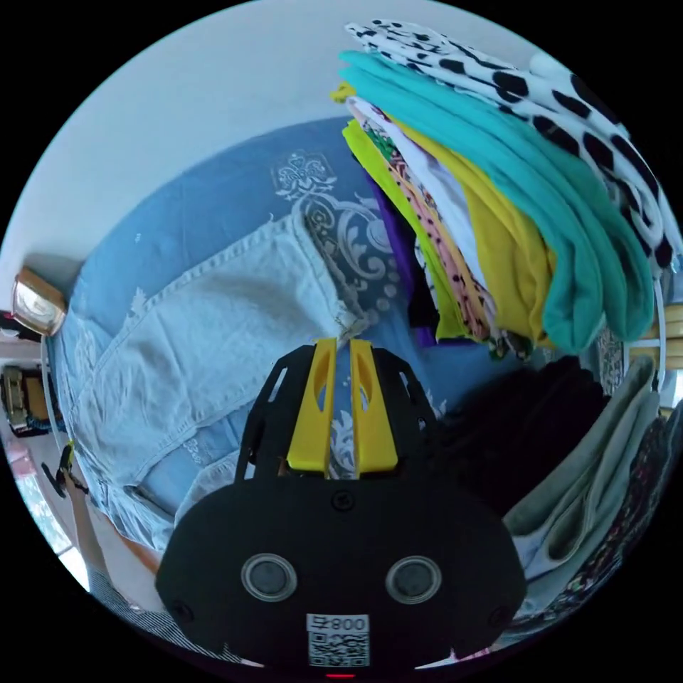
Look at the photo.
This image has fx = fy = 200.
Query: Is the point at x=320, y=454 nearer the camera than the point at x=247, y=403 is? Reply YES or NO.
Result: YES
Query: Is the point at x=443, y=293 nearer the camera than the point at x=350, y=279 is? Reply YES or NO.
Result: YES
Query: Is the point at x=193, y=489 nearer the camera than the point at x=466, y=309 is? Reply YES or NO.
Result: NO
Query: The point at x=385, y=462 is how far from the camera, in inches?
Result: 2.3
Query: Can you measure the point at x=247, y=403 to the point at x=320, y=454, in inches?
Result: 8.6
Query: Please determine how far apart the point at x=385, y=462 and the point at x=350, y=279 are. Measure in inches.
Result: 8.9
Query: The point at x=193, y=489 from the point at x=443, y=293, distance, in inches?
Result: 17.2
